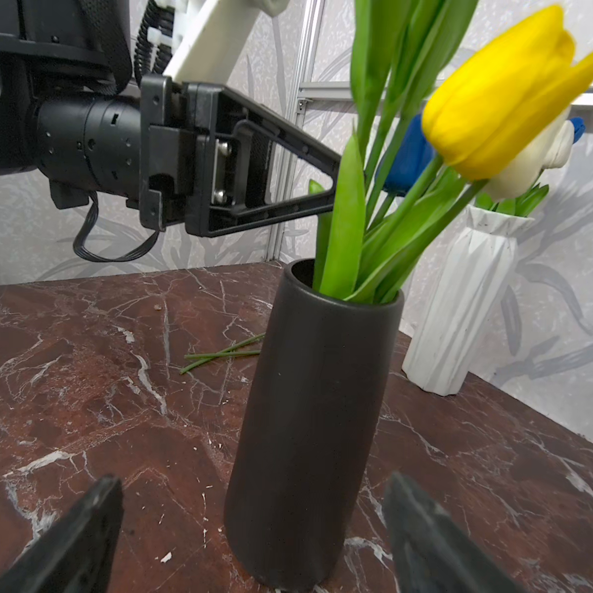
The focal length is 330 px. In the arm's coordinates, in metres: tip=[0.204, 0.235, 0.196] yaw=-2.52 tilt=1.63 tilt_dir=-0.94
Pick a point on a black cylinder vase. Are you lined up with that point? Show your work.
Black cylinder vase: pixel (312, 410)
Spot straight below the gripper: below the picture
Gap right in the picture ≈ 0.042 m
Gap up in the picture ≈ 0.078 m
Picture right, in the arm's axes = (cos(yaw), sin(yaw)) = (cos(-2.52), sin(-2.52)) = (-0.813, -0.582)
Picture up, in the arm's axes = (-sin(yaw), cos(yaw)) = (0.582, -0.813)
Move = gap right × picture right + gap up × picture up = 0.042 × (-0.813, -0.582) + 0.078 × (0.582, -0.813) = (0.011, -0.088) m
New position = tip + move = (0.204, 0.235) + (0.011, -0.088) = (0.215, 0.147) m
Distance to move = √(0.011² + (-0.088)²) = 0.089 m
Lined up (within 0.02 m)? 0.089 ≥ 0.02, so no
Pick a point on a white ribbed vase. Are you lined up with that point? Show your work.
White ribbed vase: pixel (465, 308)
Spot straight below the gripper: below the picture
Gap right in the picture ≈ 0.293 m
Gap up in the picture ≈ 0.319 m
Picture right, in the arm's axes = (cos(yaw), sin(yaw)) = (cos(-2.52), sin(-2.52)) = (-0.813, -0.582)
Picture up, in the arm's axes = (-sin(yaw), cos(yaw)) = (0.582, -0.813)
Move = gap right × picture right + gap up × picture up = 0.293 × (-0.813, -0.582) + 0.319 × (0.582, -0.813) = (-0.053, -0.430) m
New position = tip + move = (0.204, 0.235) + (-0.053, -0.430) = (0.151, -0.195) m
Distance to move = √((-0.053)² + (-0.430)²) = 0.433 m
Lined up (within 0.02 m)? 0.433 ≥ 0.02, so no
